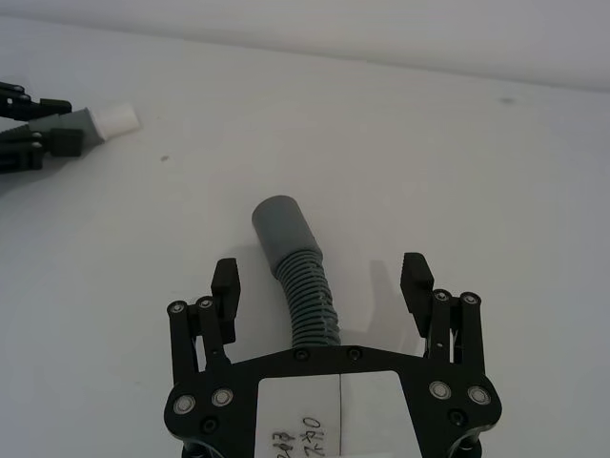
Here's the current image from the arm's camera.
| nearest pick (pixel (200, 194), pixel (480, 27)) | pixel (200, 194) |
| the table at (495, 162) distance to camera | 250 mm |
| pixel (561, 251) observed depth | 212 mm |
